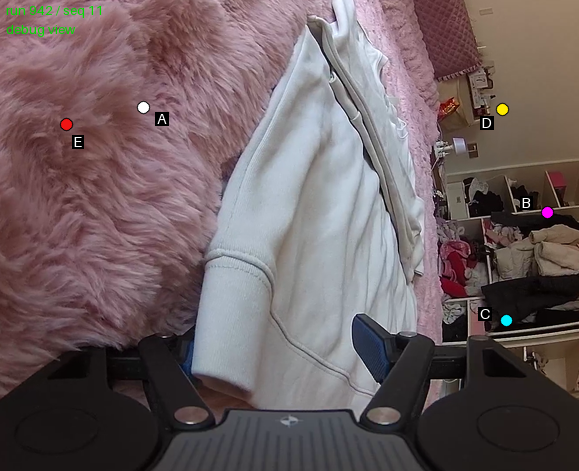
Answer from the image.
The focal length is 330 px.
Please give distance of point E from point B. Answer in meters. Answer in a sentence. A straight line from point E to point B would be 3.178 meters long.
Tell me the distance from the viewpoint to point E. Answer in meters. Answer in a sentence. Measured from the camera, point E is 0.082 meters away.
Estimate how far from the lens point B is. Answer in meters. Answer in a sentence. The depth of point B is 2.221 meters.
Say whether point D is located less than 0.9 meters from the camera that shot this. no
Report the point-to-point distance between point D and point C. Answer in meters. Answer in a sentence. Measured point to point, point D and point C are 1.699 meters apart.
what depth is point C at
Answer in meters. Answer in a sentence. Point C lies at roughly 1.829 meters from the camera.
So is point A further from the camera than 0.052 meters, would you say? yes
